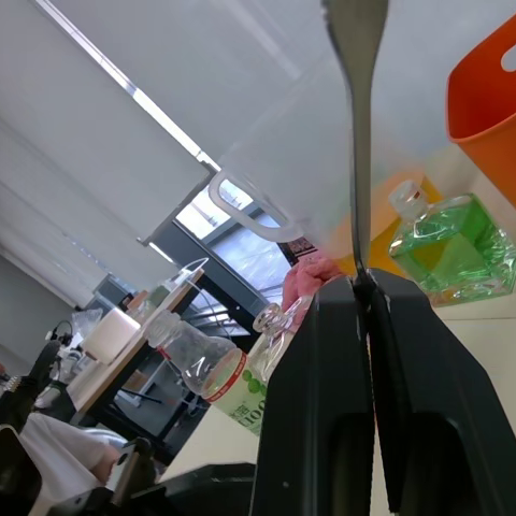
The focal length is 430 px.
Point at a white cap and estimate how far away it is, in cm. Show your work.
Position in the image: (409, 199)
Opposite edges: (398, 186), (420, 215)
Span in the image = √((420 - 398)² + (215 - 186)²) = 36 px
Real span ≈ 3.5 cm
Distance = focal length × real span / span in the image = 430 × 3.5 / 36 = 41.8 cm
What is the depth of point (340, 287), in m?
0.082
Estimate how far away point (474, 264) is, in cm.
38.4
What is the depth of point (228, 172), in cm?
51.1
